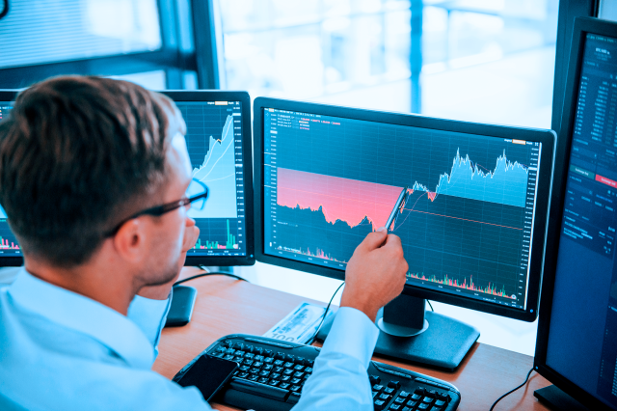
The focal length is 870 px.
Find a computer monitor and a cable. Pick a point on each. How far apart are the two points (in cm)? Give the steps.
Computer monitor: at (436, 219), depth ≈ 129.7 cm
Cable: at (208, 274), depth ≈ 161.6 cm
Offset across the image ≈ 39.1 cm
Depth offset = 161.6 − 129.7 = 31.9 cm
Distance = √(offset across the image² + depth offset²) = √(39.1² + 31.9²) = 50.5 cm
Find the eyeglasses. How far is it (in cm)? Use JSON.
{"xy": [189, 198], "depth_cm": 113.0}
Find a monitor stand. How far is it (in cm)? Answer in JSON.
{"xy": [417, 334], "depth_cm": 138.2}
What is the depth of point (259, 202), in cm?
143.2
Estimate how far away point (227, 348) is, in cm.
134.1
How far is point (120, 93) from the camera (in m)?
1.010
